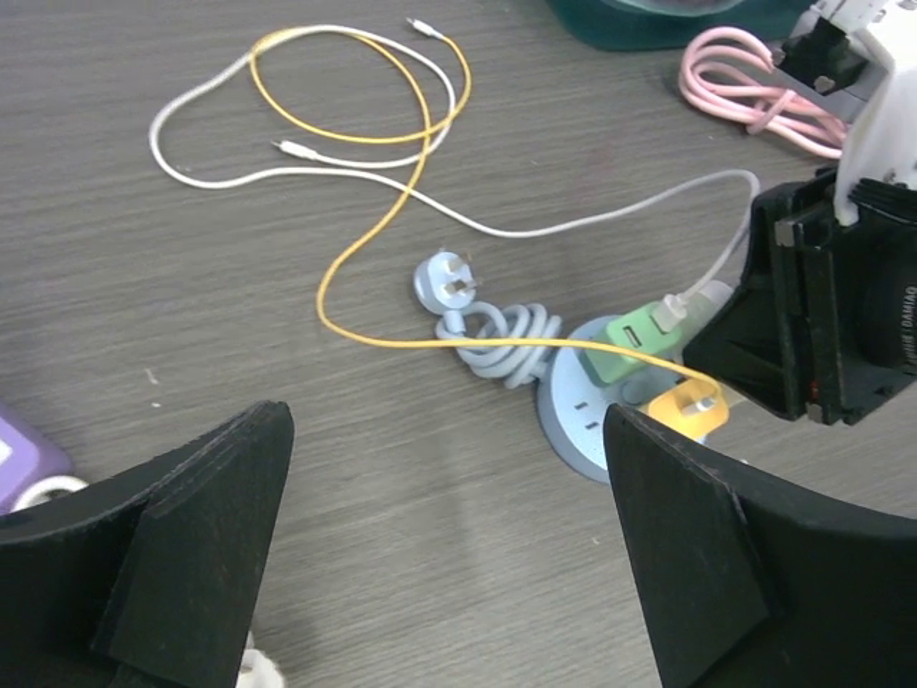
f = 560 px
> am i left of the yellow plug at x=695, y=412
yes
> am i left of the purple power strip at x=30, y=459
no
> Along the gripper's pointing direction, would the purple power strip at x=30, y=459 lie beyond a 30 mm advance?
yes
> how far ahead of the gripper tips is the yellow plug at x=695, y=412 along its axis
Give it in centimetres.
7.4 cm
